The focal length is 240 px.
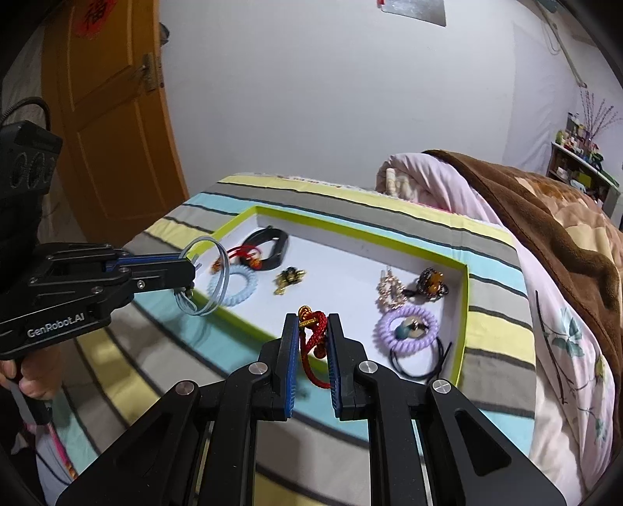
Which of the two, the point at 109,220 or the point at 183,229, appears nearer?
the point at 183,229

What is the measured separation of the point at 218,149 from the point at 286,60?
2.024 ft

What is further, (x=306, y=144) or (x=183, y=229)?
(x=306, y=144)

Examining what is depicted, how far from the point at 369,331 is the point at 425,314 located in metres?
0.05

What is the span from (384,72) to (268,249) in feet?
3.98

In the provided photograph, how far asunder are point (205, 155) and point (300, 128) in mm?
558

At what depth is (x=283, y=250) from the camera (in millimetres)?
270

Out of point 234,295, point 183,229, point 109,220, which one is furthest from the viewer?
point 109,220

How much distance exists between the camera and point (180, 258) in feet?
0.46

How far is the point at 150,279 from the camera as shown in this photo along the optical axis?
118 millimetres

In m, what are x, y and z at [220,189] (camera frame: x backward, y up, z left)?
(-0.453, 0.147, 0.183)

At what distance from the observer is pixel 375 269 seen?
258 millimetres

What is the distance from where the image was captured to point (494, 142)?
3.638 ft

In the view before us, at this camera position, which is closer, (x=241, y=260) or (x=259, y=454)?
(x=259, y=454)

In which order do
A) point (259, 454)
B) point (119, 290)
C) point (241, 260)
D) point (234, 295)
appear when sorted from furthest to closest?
point (241, 260)
point (234, 295)
point (259, 454)
point (119, 290)

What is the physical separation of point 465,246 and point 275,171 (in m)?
1.18

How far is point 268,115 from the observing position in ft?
3.48

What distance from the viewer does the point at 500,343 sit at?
0.17 m

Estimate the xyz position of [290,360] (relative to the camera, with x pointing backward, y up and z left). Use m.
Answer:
(-0.086, -0.038, 0.007)

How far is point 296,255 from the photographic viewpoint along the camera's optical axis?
11.13 inches

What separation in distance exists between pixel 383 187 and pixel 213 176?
3.353 ft

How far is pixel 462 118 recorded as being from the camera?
3.399 feet

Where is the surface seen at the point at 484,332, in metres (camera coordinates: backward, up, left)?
(-0.181, -0.070, -0.170)
